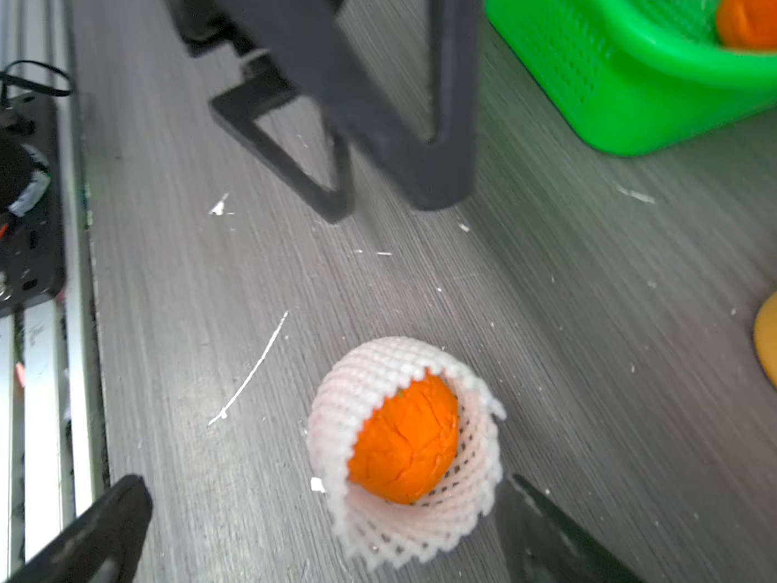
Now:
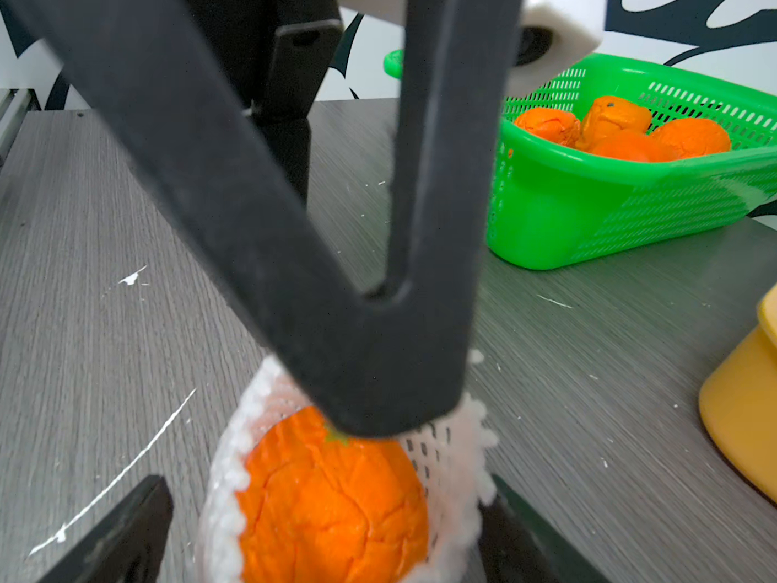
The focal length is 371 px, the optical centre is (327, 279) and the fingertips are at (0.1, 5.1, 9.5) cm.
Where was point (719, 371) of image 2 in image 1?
out of view
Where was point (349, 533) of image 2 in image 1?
[401, 455]
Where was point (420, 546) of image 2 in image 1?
[449, 459]
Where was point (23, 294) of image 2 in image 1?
[143, 232]
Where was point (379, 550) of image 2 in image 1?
[420, 464]
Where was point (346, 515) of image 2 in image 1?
[399, 445]
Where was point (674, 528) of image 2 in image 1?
[678, 422]
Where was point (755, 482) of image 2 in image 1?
out of view
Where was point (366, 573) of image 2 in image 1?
[411, 475]
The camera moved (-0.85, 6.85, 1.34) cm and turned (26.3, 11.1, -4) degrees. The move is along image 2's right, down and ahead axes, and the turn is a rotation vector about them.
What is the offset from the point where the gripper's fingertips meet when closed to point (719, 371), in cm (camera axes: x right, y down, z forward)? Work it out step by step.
In image 1: out of view, so can't triangulate
Depth by eye ≈ 19.0 cm
Right of the camera ≈ 20.2 cm
Down from the camera ≈ 4.4 cm
Offset = (right, down, depth) - fingertips = (20.2, 4.4, 19.0) - (0.1, 5.1, 9.5) = (20.1, -0.7, 9.5) cm
If I closed now, would that point be between the fingertips? no
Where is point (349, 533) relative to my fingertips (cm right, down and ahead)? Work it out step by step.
In image 1: (401, 455)
Lens distortion: small
Corrected for the turn = (401, 455) rotated by (-26.3, -11.1, 4) degrees = (318, 745)
Disparity in y = 745 - 533 = 212 px
Pixels from centre = 745 - 279 = 466 px
Depth = (focal length * move down - pixels from centre * move ahead) / disparity = (371 * 6.85 - 466 * 1.34) / 212 = (2541.35 - 624.44) / 212 = 1916.91 / 212 = 9.0 cm
Right of the camera ≈ 0.5 cm
Down from the camera ≈ 5.8 cm
Offset = (right, down, depth) - fingertips = (0.5, 5.8, 9.0) - (0.1, 5.1, 9.5) = (0.4, 0.7, -0.5) cm
If I closed now, would that point be between the fingertips? yes
